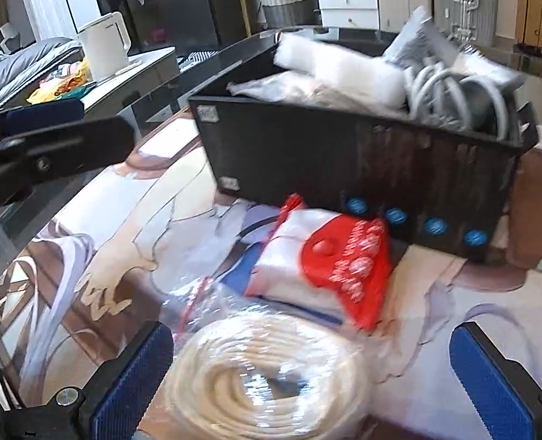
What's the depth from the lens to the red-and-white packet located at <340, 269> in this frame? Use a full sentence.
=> In this image, the depth of the red-and-white packet located at <340, 269> is roughly 14.2 cm.
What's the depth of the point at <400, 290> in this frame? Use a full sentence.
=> In this image, the depth of the point at <400, 290> is roughly 15.5 cm.
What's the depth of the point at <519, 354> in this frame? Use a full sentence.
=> In this image, the depth of the point at <519, 354> is roughly 11.4 cm.
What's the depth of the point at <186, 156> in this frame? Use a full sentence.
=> In this image, the depth of the point at <186, 156> is roughly 28.6 cm.
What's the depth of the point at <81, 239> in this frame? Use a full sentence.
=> In this image, the depth of the point at <81, 239> is roughly 23.4 cm.
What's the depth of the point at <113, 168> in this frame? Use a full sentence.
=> In this image, the depth of the point at <113, 168> is roughly 30.1 cm.
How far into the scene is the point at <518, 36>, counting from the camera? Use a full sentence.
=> The point at <518, 36> has a depth from the camera of 153.5 cm.
